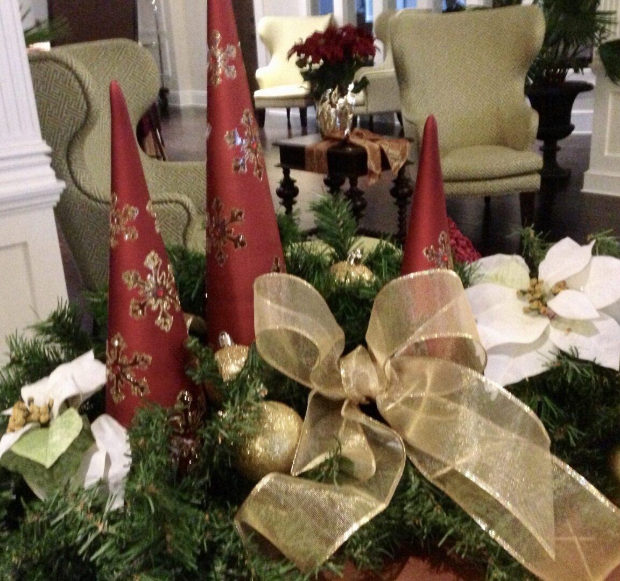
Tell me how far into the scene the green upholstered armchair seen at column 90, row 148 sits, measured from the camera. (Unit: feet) 12.7
